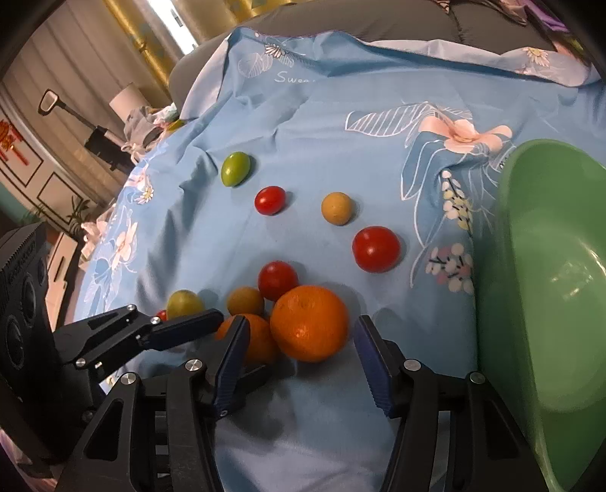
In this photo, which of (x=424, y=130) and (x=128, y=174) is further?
(x=128, y=174)

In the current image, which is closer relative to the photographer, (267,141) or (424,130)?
(424,130)

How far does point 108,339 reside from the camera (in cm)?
9.8

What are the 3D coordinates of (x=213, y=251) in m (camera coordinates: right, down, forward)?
(-0.089, 0.004, 0.221)

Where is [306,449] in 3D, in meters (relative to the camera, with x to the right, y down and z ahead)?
(0.002, 0.106, 0.088)

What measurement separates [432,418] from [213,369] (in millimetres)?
74

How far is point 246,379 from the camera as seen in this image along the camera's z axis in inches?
4.08

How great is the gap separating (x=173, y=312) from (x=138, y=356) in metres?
0.056

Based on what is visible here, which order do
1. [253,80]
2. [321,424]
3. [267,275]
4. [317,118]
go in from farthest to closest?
[253,80], [317,118], [267,275], [321,424]

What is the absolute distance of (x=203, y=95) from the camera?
18.90 inches

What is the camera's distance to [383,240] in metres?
0.140

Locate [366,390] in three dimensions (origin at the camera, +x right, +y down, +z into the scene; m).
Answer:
(0.033, 0.075, 0.103)

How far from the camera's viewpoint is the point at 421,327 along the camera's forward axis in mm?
111

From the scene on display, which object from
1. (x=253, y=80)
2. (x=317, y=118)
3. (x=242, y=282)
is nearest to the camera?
(x=242, y=282)

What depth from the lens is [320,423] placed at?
0.311 ft

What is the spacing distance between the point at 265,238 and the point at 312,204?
52 mm

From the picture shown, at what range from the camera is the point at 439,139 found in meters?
0.161

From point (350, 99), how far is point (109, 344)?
0.386 metres

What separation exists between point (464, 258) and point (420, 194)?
85mm

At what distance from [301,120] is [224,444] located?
319 millimetres

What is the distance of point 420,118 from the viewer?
0.608 ft

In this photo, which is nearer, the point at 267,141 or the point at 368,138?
the point at 368,138

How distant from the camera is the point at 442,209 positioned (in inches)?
5.16
